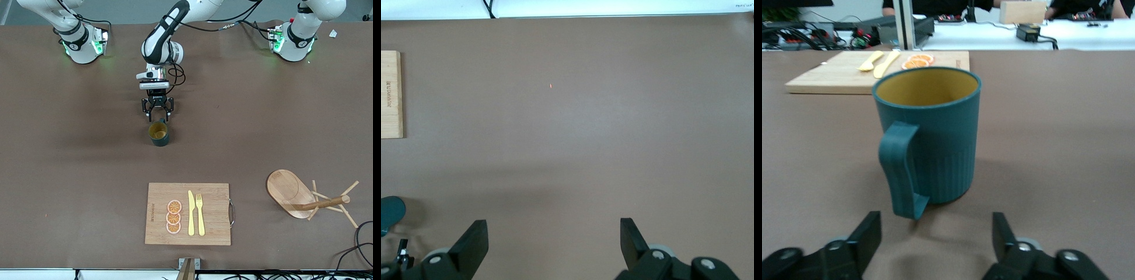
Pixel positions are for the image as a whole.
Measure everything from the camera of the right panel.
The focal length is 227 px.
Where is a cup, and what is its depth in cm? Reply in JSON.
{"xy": [928, 137], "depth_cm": 15.0}
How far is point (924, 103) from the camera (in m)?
0.208
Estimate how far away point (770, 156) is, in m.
0.257
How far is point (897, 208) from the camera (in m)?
0.161
